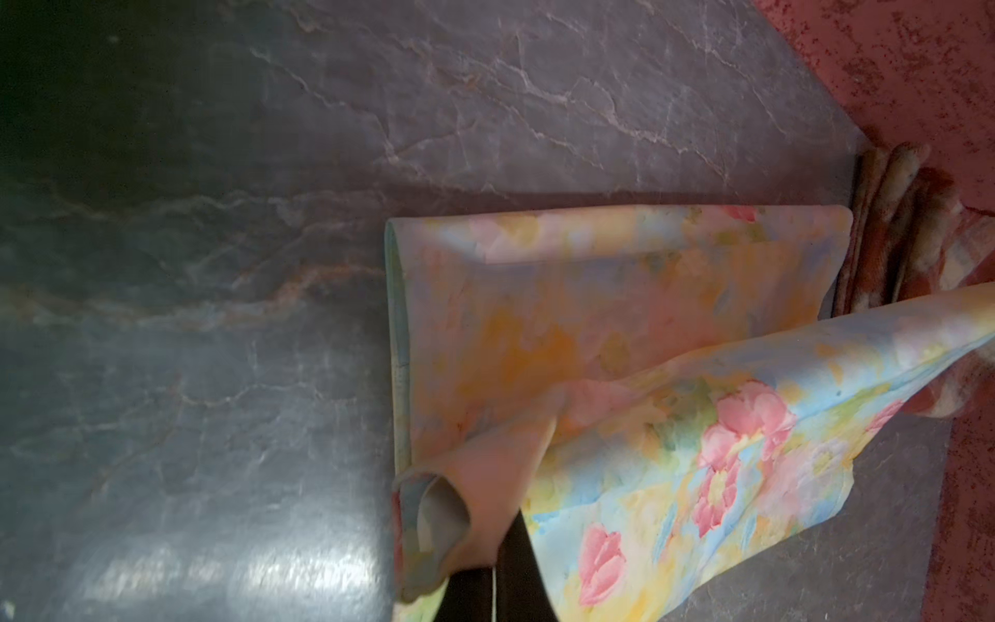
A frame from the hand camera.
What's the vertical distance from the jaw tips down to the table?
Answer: The drop is 7.8 centimetres.
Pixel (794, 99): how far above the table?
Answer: It's 0.0 centimetres up.
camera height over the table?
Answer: The camera is at 16.1 centimetres.
